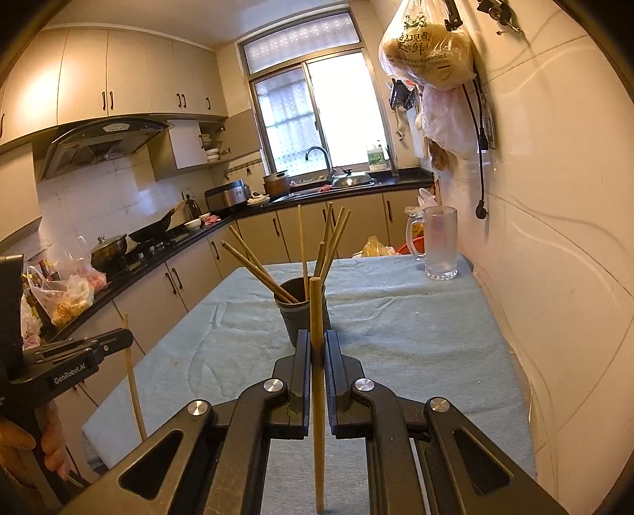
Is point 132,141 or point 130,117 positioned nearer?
point 130,117

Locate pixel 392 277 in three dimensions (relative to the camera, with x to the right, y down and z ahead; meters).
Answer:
(0.188, 0.009, 0.548)

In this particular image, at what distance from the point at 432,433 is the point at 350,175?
1.745 meters

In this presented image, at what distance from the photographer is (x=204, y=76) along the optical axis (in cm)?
148.9

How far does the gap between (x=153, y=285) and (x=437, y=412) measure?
4.308 ft

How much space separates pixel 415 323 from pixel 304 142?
2.095m

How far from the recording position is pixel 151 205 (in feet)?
5.093

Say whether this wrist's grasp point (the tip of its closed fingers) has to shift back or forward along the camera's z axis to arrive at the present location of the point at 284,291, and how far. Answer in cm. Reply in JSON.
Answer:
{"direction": "forward", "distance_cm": 25.5}

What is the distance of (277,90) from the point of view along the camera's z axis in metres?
1.821

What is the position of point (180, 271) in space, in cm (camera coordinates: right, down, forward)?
(-75.1, -1.0, 124.9)

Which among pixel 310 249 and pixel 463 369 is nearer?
pixel 463 369

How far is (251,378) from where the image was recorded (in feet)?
1.167

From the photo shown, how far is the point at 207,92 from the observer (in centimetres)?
156.7

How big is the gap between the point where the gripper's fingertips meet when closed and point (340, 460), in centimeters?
19.2

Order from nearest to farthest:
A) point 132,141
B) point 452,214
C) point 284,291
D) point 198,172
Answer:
point 284,291
point 452,214
point 132,141
point 198,172

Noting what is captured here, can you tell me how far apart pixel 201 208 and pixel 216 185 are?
352 millimetres

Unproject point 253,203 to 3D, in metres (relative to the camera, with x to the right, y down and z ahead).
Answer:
(-0.445, -0.527, 1.751)

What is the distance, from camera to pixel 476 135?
47.0 cm

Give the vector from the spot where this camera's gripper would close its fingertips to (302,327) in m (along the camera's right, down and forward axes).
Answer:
(-0.015, 0.048, 0.242)

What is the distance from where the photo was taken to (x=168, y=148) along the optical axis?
140.5 centimetres

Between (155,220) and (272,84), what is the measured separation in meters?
1.655

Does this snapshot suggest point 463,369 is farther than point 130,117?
No

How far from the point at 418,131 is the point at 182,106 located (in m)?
1.710

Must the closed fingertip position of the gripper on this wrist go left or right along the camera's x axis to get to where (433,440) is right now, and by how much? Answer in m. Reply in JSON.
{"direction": "right", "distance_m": 0.034}

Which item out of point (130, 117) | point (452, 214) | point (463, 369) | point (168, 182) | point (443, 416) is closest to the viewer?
point (443, 416)

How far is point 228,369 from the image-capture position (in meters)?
0.384

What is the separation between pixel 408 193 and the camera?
1.358 m
